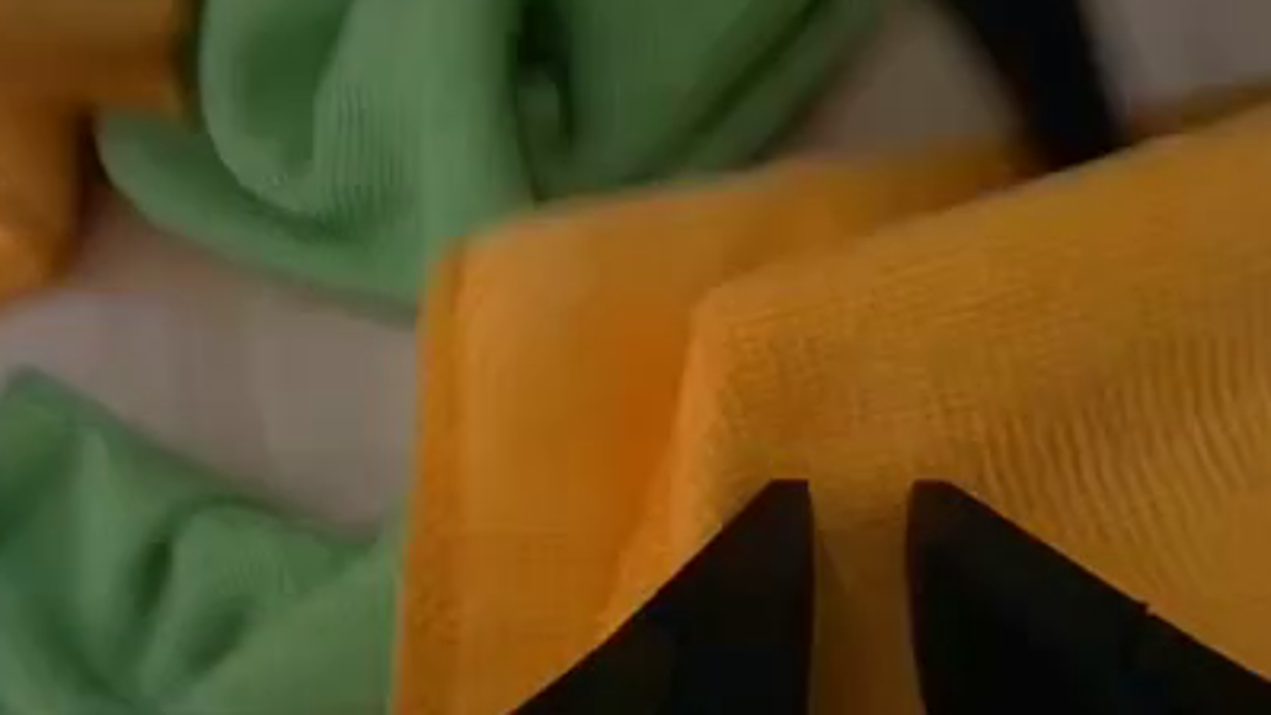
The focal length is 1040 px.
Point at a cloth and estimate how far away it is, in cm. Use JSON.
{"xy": [487, 49], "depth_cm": 17.3}
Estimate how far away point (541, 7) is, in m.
0.189
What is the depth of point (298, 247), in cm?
19.8
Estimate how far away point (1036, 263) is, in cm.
10.4
